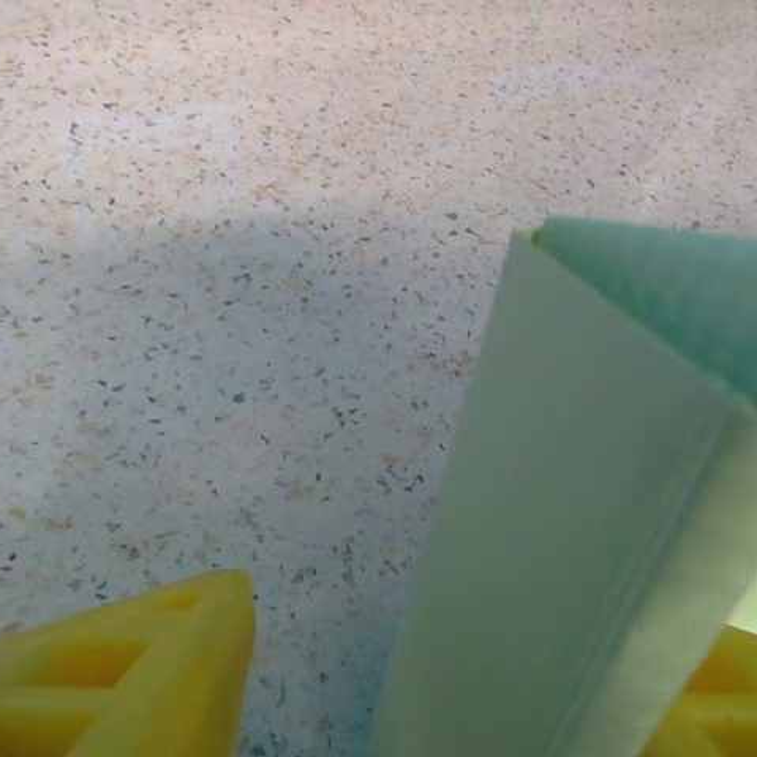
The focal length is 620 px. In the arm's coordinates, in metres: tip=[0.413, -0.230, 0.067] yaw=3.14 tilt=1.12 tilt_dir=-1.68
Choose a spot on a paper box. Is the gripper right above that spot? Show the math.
Paper box: at (585, 523)
Where the gripper would land: (337, 674)
Error right in the picture ≈ 0.008 m
Error up in the picture ≈ -0.005 m, ignoring height (the point only appears above the landing spot because of the viewpoint)
Picture right, in the arm's axes = (cos(yaw), sin(yaw)) = (cos(3.14), sin(3.14)) = (-1.000, 0.002)
Picture up, in the arm's axes = (-sin(yaw), cos(yaw)) = (-0.002, -1.000)
Move = error right × picture right + error up × picture up = 0.008 × (-1.000, 0.002) + (-0.005) × (-0.002, -1.000) = (-0.008, 0.005) m
Target = tip + move = (0.413, -0.230) + (-0.008, 0.005) = (0.405, -0.225) m
Distance to move = √((-0.008)² + 0.005²) = 0.009 m
Lined up (within 0.02 m)? 0.009 < 0.02, so yes
